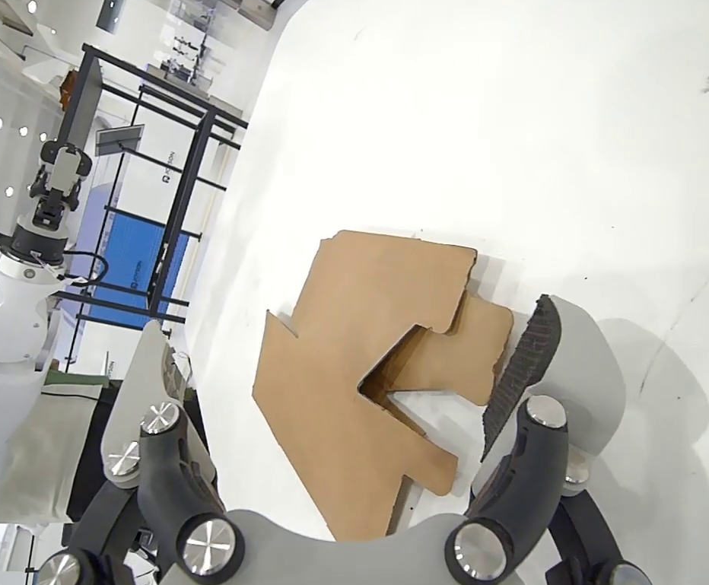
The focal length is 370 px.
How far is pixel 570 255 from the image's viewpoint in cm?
12.5

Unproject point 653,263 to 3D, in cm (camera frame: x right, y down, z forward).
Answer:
(8.7, -0.8, 10.1)

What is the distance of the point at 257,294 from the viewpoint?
0.418 meters

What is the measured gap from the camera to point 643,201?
10.8 centimetres

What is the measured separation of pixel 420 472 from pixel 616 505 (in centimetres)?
7.9

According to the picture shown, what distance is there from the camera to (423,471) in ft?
0.506

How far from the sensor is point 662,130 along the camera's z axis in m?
0.108

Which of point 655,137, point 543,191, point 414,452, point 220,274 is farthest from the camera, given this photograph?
point 220,274

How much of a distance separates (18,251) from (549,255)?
547mm

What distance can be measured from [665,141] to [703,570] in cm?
11.7

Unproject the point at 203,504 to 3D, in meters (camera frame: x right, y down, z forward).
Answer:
(-0.029, 0.041, 0.068)

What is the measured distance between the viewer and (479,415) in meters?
0.139

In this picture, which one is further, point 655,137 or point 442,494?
point 442,494

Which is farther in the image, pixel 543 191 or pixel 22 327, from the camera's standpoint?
pixel 22 327

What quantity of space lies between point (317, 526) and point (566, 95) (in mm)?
251

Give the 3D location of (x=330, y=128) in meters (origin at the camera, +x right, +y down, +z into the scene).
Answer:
(-0.027, -0.156, 0.351)

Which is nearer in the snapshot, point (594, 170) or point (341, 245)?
point (594, 170)

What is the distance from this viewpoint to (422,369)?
6.64 inches

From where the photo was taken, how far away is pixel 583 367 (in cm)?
8.4

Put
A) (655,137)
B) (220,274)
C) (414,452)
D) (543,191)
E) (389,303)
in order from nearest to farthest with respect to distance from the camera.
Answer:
(655,137), (543,191), (414,452), (389,303), (220,274)

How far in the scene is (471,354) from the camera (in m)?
0.148

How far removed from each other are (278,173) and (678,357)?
450 millimetres

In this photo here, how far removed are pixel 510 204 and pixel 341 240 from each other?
0.134 metres
